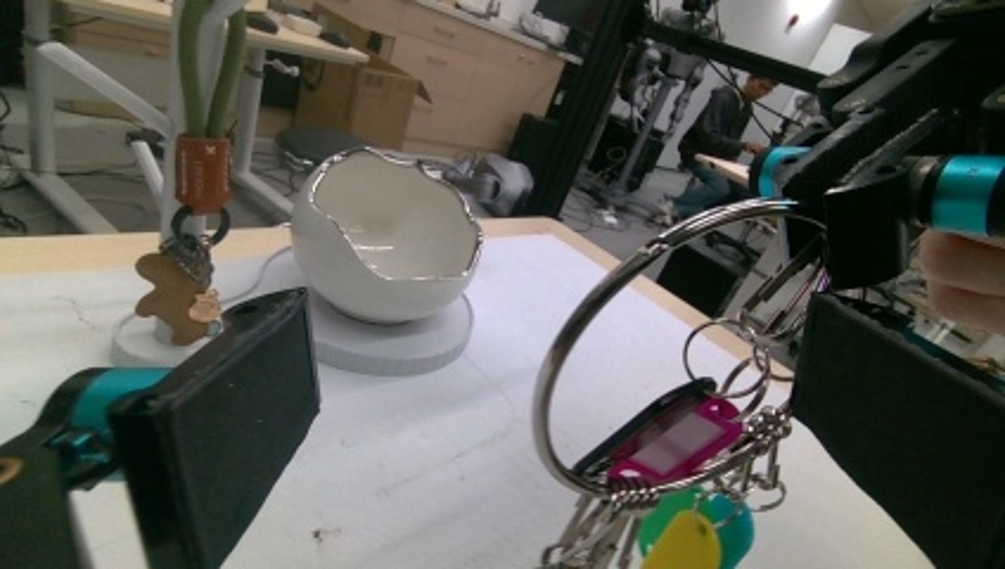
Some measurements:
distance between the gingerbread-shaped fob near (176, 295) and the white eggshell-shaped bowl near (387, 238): 0.18 metres
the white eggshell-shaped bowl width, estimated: 0.13 metres
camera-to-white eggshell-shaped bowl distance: 0.43 metres
